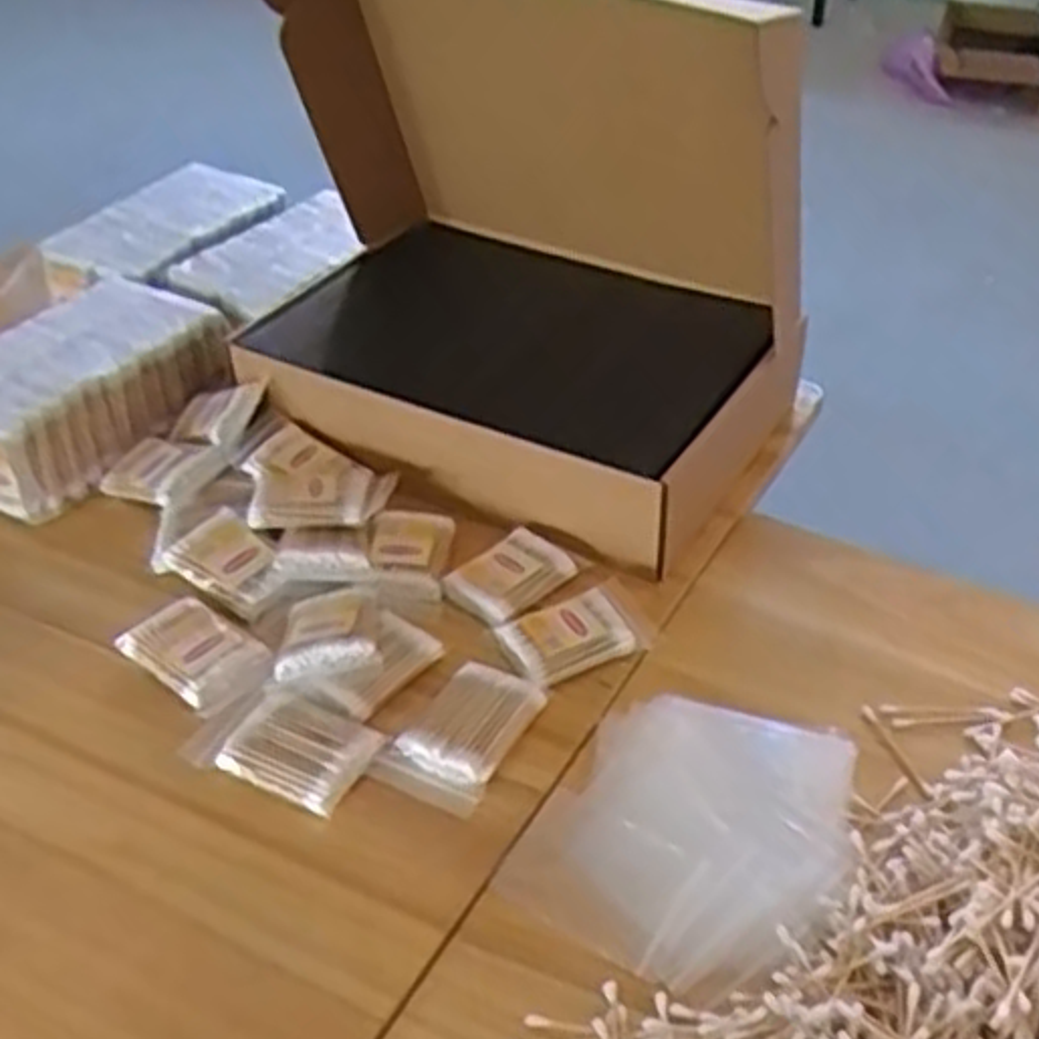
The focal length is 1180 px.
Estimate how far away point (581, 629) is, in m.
0.73
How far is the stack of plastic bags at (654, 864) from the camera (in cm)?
63.2
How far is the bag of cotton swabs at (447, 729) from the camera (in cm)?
67.7
